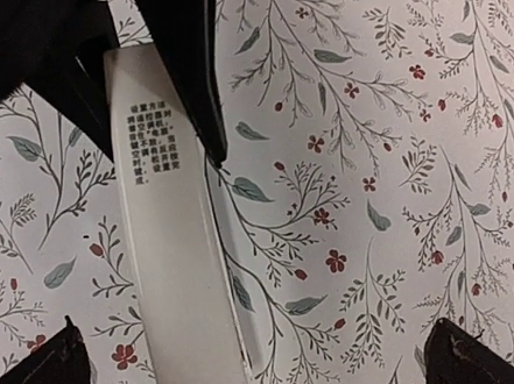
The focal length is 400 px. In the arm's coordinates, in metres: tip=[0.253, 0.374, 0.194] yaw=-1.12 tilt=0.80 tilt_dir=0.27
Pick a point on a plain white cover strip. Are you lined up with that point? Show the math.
Plain white cover strip: at (185, 303)
Going straight down, the gripper lands at: (243, 338)
Error right in the image ≈ -0.018 m
Error up in the image ≈ 0.012 m
Image right, in the arm's axes = (cos(yaw), sin(yaw)) = (cos(-1.12), sin(-1.12)) = (0.436, -0.900)
Image up, in the arm's axes = (-sin(yaw), cos(yaw)) = (0.900, 0.436)
Move = error right × image right + error up × image up = -0.018 × (0.436, -0.900) + 0.012 × (0.900, 0.436) = (0.003, 0.021) m
Goal = tip + move = (0.253, 0.374) + (0.003, 0.021) = (0.256, 0.395) m
Length of the move = √(0.003² + 0.021²) = 0.021 m
Lined up (within 0.02 m)? 0.021 ≥ 0.02, so no
